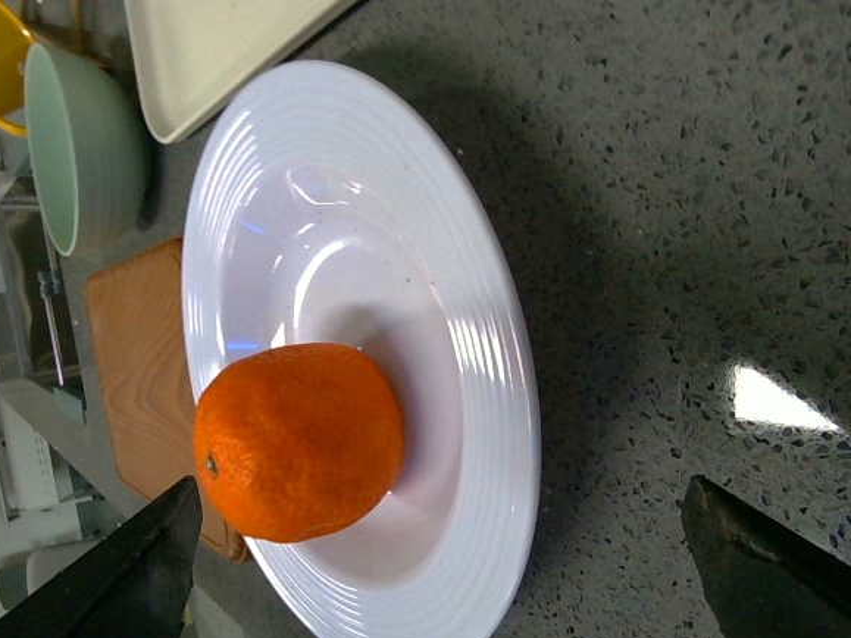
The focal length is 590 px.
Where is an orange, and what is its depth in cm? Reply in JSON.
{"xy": [297, 422], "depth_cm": 18.5}
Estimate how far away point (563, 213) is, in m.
0.160
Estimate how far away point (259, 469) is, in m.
0.183
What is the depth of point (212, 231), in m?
0.263
